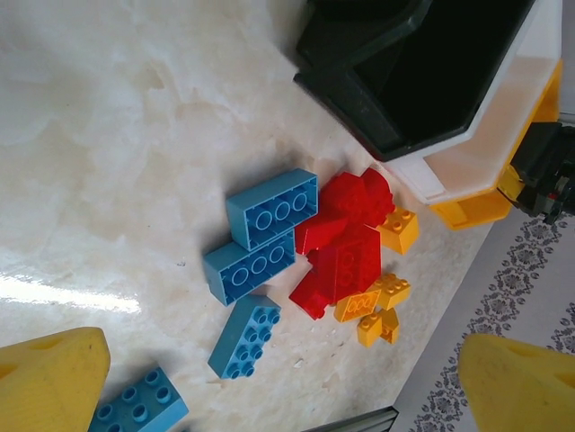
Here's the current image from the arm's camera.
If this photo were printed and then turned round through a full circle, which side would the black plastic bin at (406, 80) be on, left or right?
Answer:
Right
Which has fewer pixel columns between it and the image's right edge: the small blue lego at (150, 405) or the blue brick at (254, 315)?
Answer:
The blue brick
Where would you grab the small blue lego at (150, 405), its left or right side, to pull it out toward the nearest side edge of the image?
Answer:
Left
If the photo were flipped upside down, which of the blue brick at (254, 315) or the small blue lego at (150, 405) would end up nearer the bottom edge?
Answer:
The blue brick
